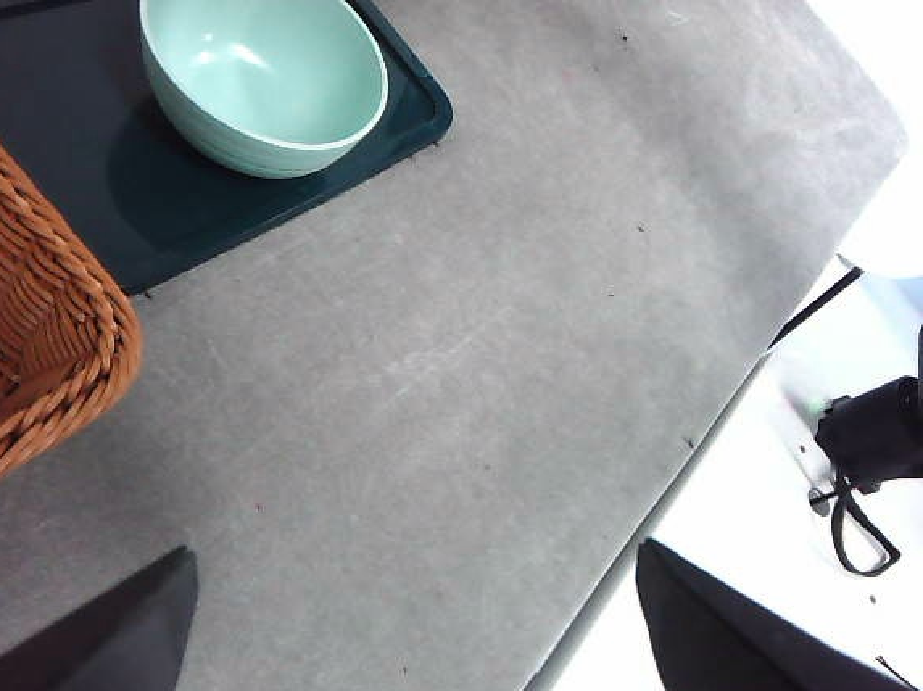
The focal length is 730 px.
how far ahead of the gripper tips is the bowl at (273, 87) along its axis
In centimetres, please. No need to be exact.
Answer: Approx. 34 cm.
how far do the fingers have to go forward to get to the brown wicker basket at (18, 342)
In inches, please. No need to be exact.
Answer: Approximately 7 in.
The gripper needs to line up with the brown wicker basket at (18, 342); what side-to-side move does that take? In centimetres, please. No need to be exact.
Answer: 16 cm left, roughly.
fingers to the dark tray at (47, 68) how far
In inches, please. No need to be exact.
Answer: It's 14 in.
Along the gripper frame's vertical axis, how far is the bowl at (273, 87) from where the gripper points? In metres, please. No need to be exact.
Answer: Move 0.08 m up.
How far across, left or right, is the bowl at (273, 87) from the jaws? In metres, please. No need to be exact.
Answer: 0.08 m left, approximately.
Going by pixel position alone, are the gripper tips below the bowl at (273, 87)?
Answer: Yes.
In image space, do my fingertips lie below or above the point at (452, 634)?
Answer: The fingertips appear above the point at (452, 634) in the photo.
